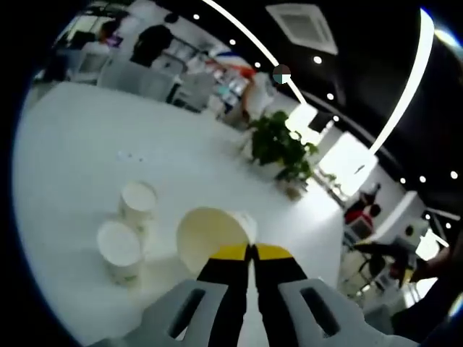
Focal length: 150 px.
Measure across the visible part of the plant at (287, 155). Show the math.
Real span ≈ 39.3 cm
Opposite edges: (255, 120), (308, 178)
Span in the image = √((308 − 255)² + (178 − 120)²) = 79 px
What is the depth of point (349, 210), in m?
2.393
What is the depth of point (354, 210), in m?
2.260
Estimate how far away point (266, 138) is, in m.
0.664
